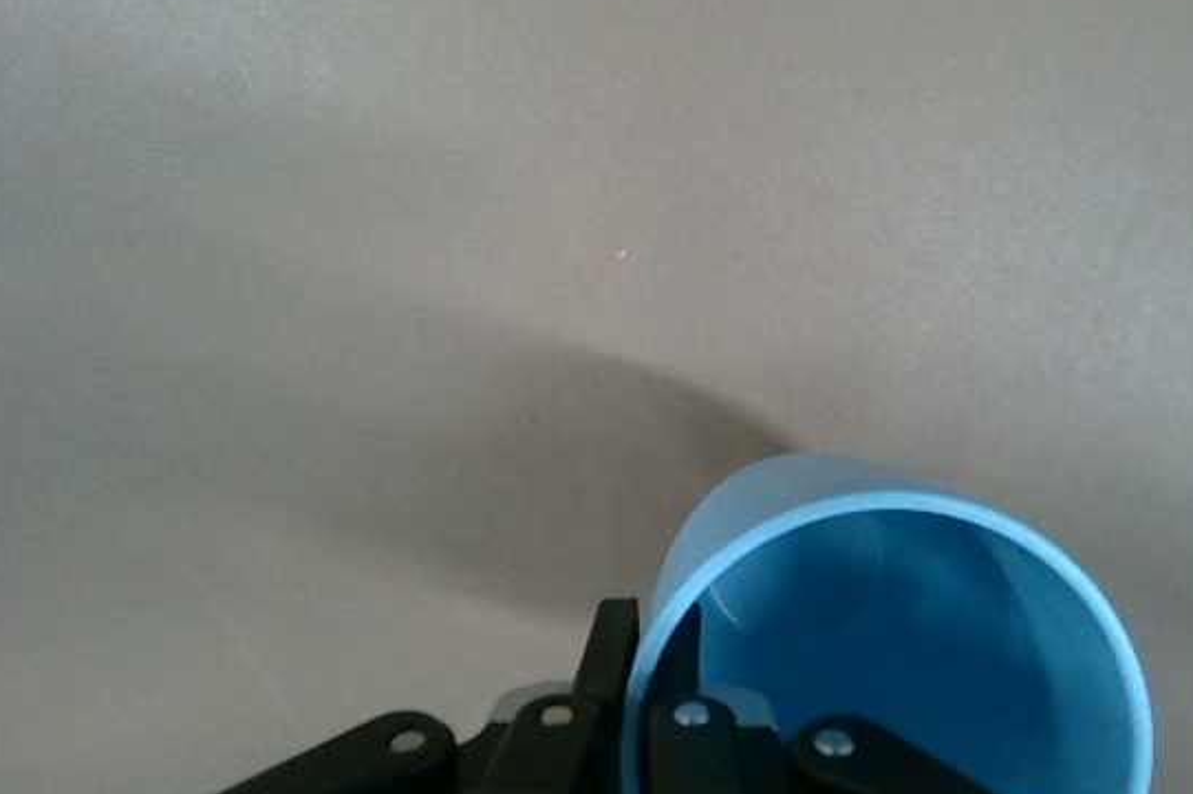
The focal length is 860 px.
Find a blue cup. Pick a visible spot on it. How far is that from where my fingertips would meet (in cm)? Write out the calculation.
Where the fingertips would meet: at (645, 685), depth ~ 16.4 cm
Blue cup: at (914, 662), depth ~ 18.9 cm
Forward = object depth - fingertip depth = 18.9 - 16.4 = 2.5 cm
Right of the fingertips ~ 5.8 cm
Down from the fingertips ~ 0.4 cm
Straight-line distance = sqrt(forward**2 + right**2 + down**2) = sqrt(2.5**2 + 5.8**2 + 0.4**2) = 6.3 cm
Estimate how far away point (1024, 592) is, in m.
0.157
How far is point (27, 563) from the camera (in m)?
0.224
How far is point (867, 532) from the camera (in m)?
0.213
